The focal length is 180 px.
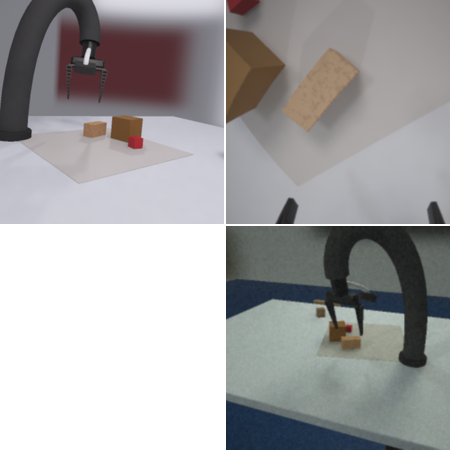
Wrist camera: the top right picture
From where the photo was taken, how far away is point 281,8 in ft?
0.54

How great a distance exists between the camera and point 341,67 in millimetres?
136

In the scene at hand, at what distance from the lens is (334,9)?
15.9 centimetres

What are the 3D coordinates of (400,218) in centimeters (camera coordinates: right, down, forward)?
(9.0, 15.9, 21.5)

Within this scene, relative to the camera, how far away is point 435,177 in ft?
0.62

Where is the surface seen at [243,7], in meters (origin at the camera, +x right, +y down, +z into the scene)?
(-0.109, -0.119, 0.155)

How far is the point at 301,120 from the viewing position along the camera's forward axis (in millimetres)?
153

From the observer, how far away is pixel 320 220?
0.24 meters

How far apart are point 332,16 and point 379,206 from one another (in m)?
0.24

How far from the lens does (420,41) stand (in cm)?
15.3

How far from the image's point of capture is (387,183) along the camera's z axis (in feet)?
0.66

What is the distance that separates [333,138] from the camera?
0.639ft

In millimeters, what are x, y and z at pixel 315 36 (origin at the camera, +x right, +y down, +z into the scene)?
(-25, -77, 169)

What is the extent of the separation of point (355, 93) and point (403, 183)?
0.418ft
